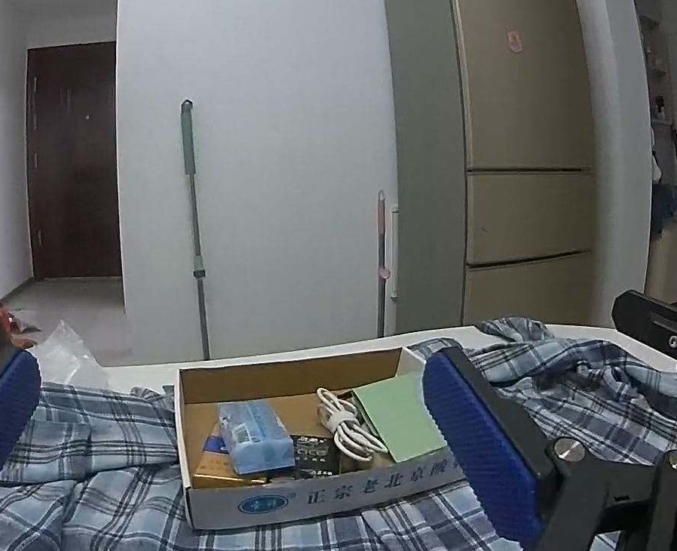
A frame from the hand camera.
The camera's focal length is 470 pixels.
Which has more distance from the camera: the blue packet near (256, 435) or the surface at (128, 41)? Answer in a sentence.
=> Of the surface at (128, 41) and the blue packet near (256, 435), the one sitting further away is the surface at (128, 41).
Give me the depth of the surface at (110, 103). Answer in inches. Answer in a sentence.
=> In this image, the depth of the surface at (110, 103) is roughly 136.3 inches.
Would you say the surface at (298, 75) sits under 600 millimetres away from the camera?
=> Nope
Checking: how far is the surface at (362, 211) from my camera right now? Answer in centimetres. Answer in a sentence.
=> In this image, the depth of the surface at (362, 211) is roughly 159.7 centimetres.
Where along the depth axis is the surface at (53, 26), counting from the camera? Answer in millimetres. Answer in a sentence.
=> The surface at (53, 26) has a depth from the camera of 3141 millimetres.
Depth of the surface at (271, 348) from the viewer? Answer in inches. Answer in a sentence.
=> In camera coordinates, the surface at (271, 348) has a depth of 62.3 inches.
